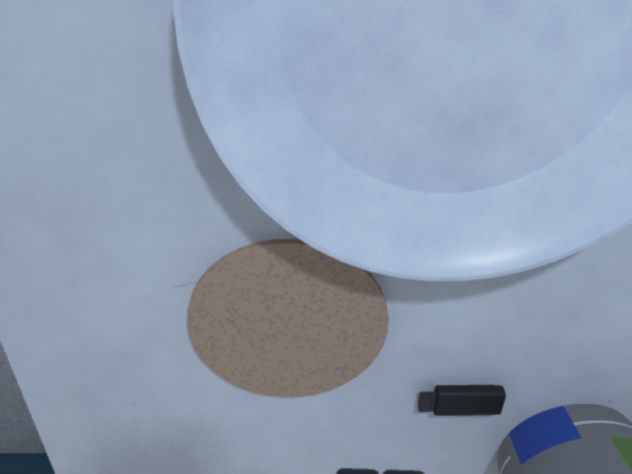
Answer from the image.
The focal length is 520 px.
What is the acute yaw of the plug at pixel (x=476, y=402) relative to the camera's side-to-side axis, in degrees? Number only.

1

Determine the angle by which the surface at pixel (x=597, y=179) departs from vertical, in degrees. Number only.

57

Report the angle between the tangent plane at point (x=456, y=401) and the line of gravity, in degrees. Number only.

88

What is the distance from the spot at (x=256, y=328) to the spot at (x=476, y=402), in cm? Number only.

13.2

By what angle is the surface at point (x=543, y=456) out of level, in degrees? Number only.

78

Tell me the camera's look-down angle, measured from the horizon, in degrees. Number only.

58

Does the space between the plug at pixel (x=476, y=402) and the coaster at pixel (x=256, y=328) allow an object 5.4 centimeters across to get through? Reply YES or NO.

NO

